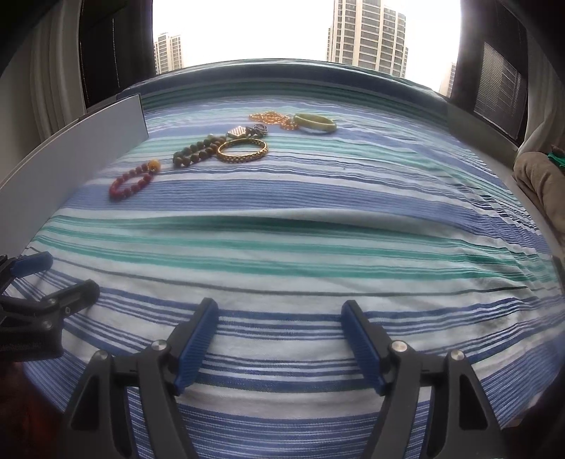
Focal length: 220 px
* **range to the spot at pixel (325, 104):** 0.498 meters
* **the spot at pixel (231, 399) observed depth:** 0.089 meters
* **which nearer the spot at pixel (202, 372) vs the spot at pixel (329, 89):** the spot at pixel (202, 372)
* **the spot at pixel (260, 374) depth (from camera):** 0.099 meters
